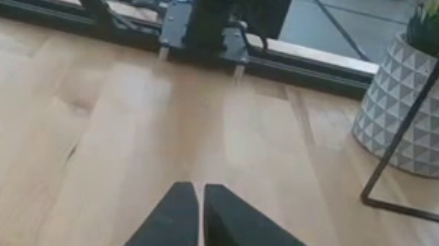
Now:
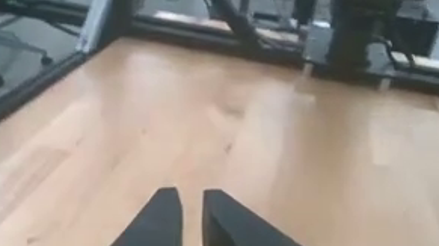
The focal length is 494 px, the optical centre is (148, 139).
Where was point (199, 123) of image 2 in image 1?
[42, 119]
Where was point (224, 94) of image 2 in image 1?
[73, 81]
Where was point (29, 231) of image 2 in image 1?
out of view
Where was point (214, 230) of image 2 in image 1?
on the gripper
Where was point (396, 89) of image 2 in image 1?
[249, 76]
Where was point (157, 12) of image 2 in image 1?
out of view
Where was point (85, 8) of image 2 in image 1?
out of view
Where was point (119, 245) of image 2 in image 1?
on the gripper
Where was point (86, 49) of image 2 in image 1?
out of view
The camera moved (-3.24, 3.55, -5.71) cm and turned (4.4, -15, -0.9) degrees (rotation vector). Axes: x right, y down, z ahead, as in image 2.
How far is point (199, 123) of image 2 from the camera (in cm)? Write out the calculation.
Match in image 1: (42, 119)
Lens distortion: small
Without the rotation = (42, 119) rotated by (-4.4, 15, 0.9) degrees = (173, 157)
Parallax in y = 157 - 123 = 34 px
Pixels from centre = 157 - 139 = 18 px
Depth = (focal length * move down - pixels from centre * move ahead) / parallax = (494 * 3.55 - 18 * (-5.71)) / 34 = (1753.7 - (-102.78)) / 34 = 1856.48 / 34 = 54.6 cm
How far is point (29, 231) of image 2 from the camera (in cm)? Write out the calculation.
Match in image 1: out of view, so can't triangulate
Depth by eye ~ 35.8 cm
